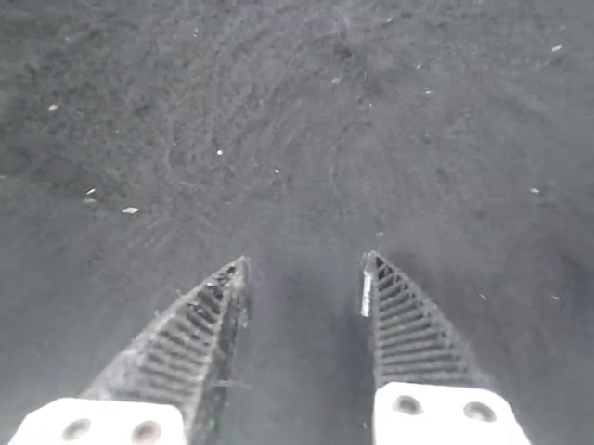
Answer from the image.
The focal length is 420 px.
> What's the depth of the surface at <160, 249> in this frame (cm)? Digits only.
13.9
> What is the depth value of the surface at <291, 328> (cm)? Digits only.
14.2
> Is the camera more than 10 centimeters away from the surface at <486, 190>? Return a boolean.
true
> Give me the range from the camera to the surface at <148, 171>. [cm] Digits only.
13.7
